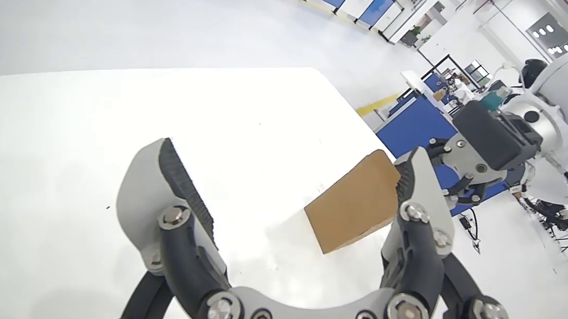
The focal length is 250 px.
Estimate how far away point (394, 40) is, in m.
6.032
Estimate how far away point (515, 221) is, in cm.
451.2
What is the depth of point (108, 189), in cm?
25.1
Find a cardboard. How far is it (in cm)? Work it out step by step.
Location: (361, 204)
Edge pixels: (339, 179), (372, 231)
Size in pixels = sqrt((372 - 339)^2 + (231 - 179)^2) = 62 px
Actual size: about 8.3 cm
Distance from the camera = focal length * actual size / size in pixels = 250 * 8.3 / 62 = 33.5 cm
